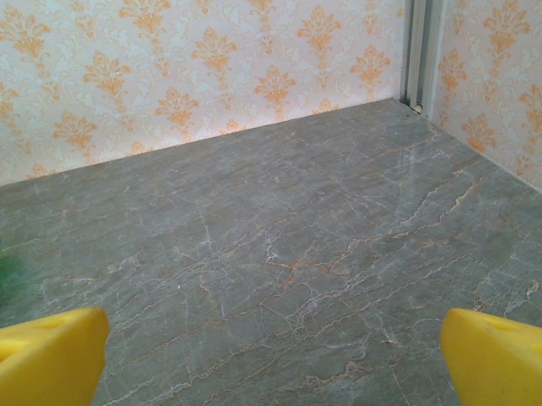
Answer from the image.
Query: So how far away from us is the spot at pixel (230, 345) in this picture?
Result: 0.201m
Query: How do the spot at pixel (269, 232) and the spot at pixel (345, 153) compare, which is closer to the camera?
Result: The spot at pixel (269, 232)
Query: Does the camera see the spot at pixel (287, 240) from a shorter distance than the spot at pixel (315, 131)?
Result: Yes
Query: How far off is the spot at pixel (447, 126) from whoever took this picture?
Result: 0.458m
Query: distance from camera to the spot at pixel (24, 106)?
Result: 0.427m
